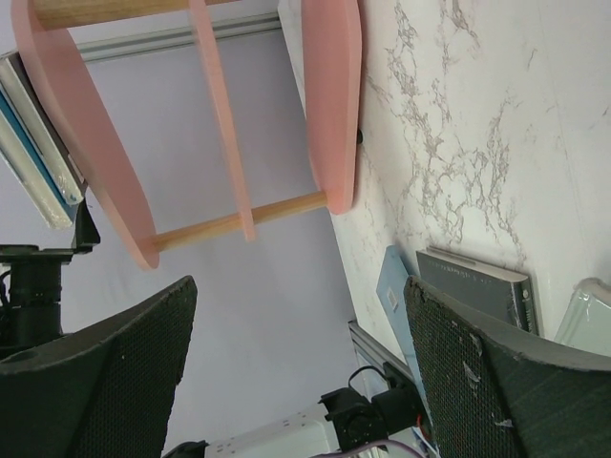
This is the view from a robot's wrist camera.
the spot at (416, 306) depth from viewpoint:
13.1cm
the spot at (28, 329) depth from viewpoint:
47.2cm
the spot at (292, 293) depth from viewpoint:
88.5cm
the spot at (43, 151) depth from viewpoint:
37.7cm
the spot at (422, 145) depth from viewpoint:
39.8cm
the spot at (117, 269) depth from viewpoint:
79.2cm
